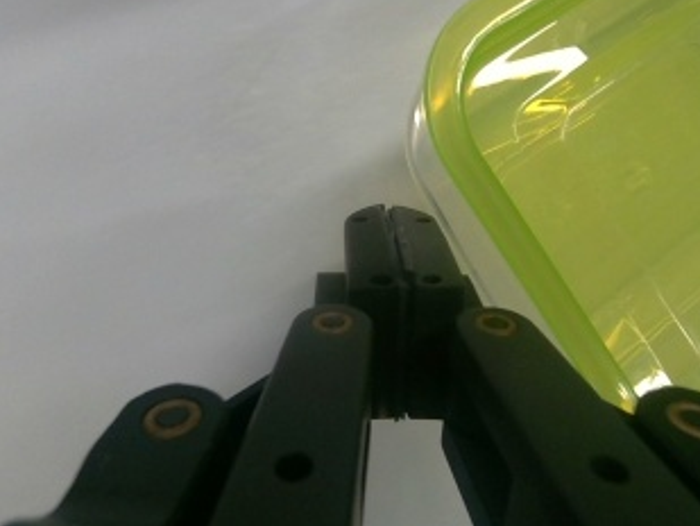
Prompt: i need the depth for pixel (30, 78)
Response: 4.4 in.

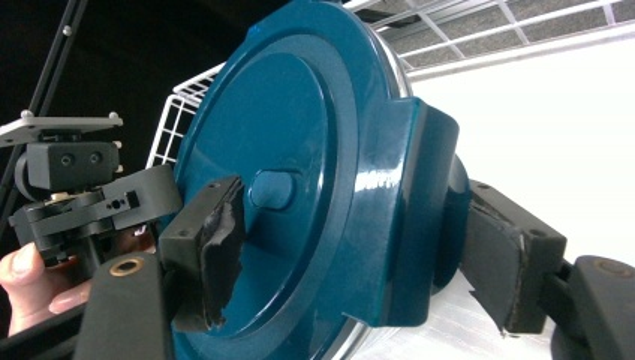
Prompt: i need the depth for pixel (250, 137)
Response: 4.5 in.

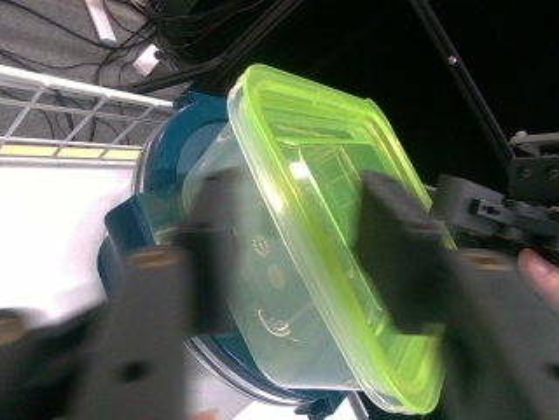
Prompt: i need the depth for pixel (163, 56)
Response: 63.0 in.

